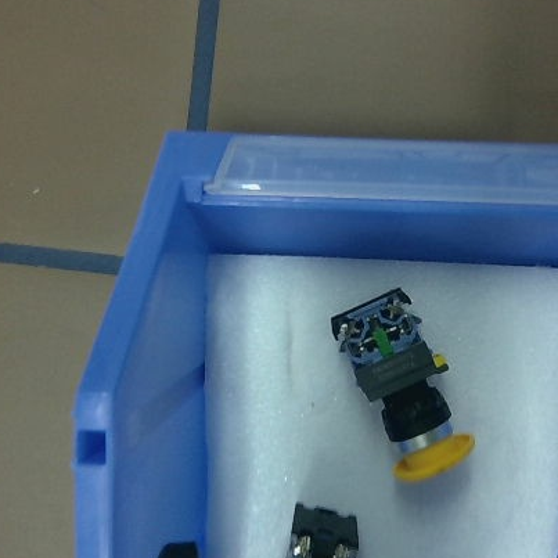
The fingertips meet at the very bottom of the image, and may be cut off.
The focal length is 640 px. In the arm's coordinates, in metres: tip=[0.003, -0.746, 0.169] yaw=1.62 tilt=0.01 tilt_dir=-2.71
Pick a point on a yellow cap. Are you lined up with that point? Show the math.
Yellow cap: at (439, 457)
Spot straight below the gripper: (368, 421)
Offset right in the picture ≈ 0.029 m
Offset up in the picture ≈ -0.009 m
Picture right, in the arm's axes = (cos(yaw), sin(yaw)) = (cos(1.62), sin(1.62)) = (-0.049, 0.999)
Picture up, in the arm's axes = (-sin(yaw), cos(yaw)) = (-0.999, -0.049)
Move = offset right × picture right + offset up × picture up = 0.029 × (-0.049, 0.999) + (-0.009) × (-0.999, -0.049) = (0.008, 0.029) m
New position = tip + move = (0.003, -0.746) + (0.008, 0.029) = (0.011, -0.717) m
Distance to move = √(0.008² + 0.029²) = 0.030 m
Lined up (within 0.02 m)? 0.030 ≥ 0.02, so no
